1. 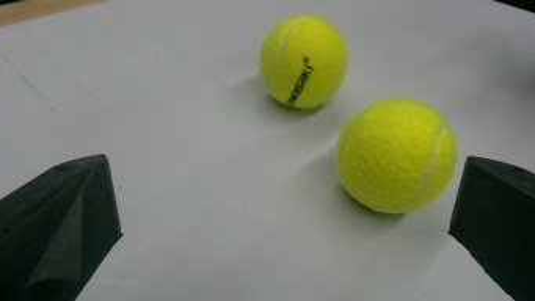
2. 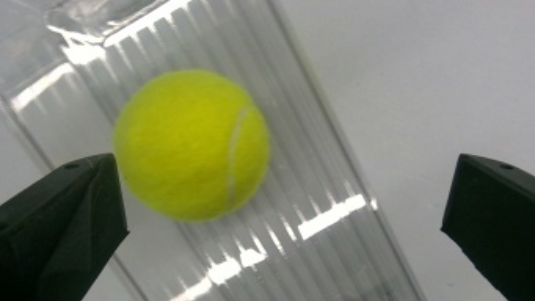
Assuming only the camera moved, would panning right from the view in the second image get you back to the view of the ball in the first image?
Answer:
No.
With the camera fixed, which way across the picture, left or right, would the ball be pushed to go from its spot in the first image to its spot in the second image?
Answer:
Left.
